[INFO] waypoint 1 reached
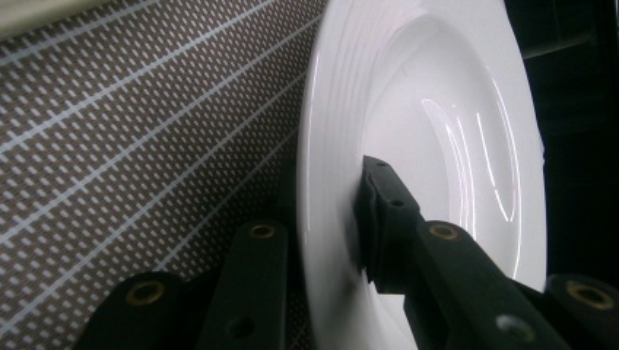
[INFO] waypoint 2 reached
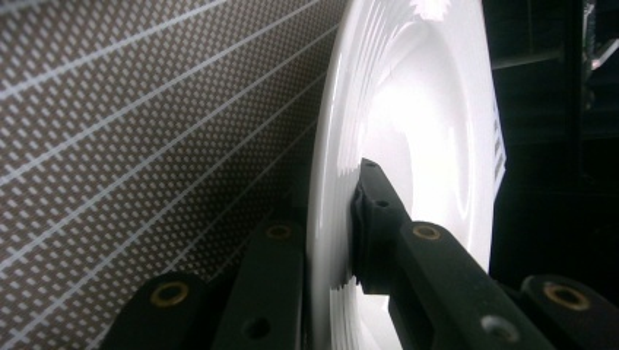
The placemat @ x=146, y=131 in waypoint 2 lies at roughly 8.0 centimetres from the camera.
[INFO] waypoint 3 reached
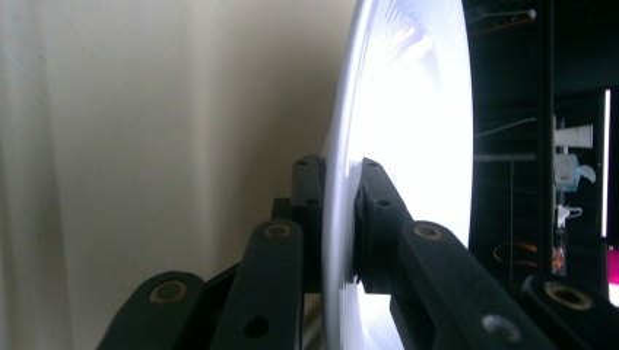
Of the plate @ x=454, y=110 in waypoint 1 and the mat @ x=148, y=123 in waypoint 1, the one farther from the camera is the plate.
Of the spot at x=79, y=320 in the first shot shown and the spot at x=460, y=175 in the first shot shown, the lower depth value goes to the spot at x=79, y=320 in the first shot shown.
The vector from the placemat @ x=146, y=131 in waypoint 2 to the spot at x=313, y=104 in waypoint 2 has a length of 6.9 centimetres.
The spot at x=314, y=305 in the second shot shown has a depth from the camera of 6.6 centimetres.
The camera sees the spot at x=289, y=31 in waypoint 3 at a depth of 16.6 centimetres.
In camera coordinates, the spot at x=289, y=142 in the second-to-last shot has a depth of 12.1 centimetres.
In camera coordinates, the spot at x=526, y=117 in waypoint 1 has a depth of 18.6 centimetres.
